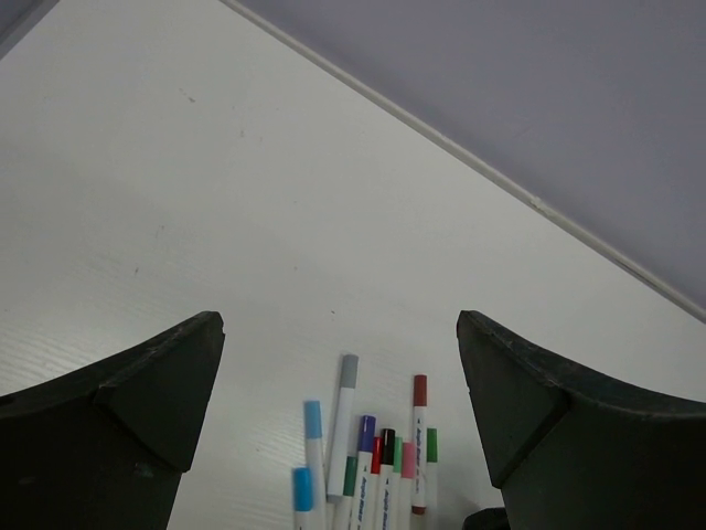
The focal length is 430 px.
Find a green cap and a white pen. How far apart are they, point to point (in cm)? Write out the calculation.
Green cap: pixel (432, 449), depth ≈ 40.8 cm
White pen: pixel (349, 363), depth ≈ 39.2 cm
Gap in the image plane ≈ 11.6 cm
Depth gap = 40.8 − 39.2 = 1.6 cm
Total distance = √(gap in the image plane² + depth gap²) = √(11.6² + 1.6²) = 11.7 cm
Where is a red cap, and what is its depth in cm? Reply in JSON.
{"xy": [420, 380], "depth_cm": 42.5}
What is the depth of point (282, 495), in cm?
33.3
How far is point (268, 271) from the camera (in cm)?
38.7
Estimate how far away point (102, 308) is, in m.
0.32
